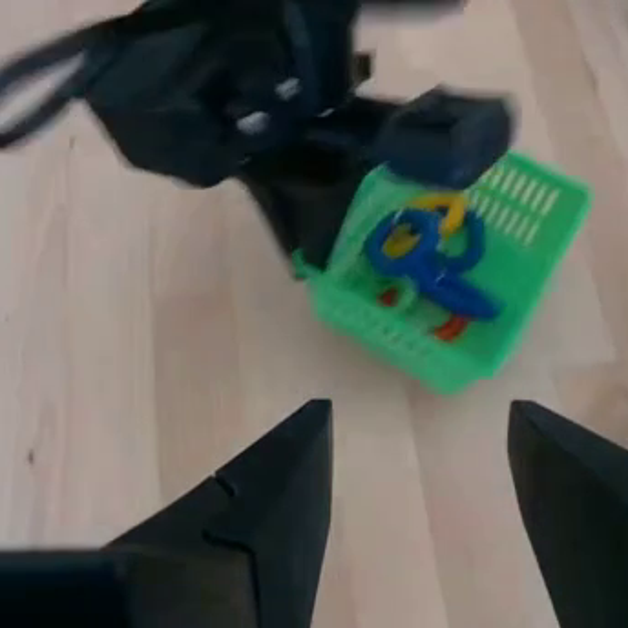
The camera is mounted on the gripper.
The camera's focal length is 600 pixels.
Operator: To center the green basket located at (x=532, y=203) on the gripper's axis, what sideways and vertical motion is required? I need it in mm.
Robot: 81 millimetres to the right, 1 millimetre up
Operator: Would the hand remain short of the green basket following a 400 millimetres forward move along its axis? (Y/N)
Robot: N
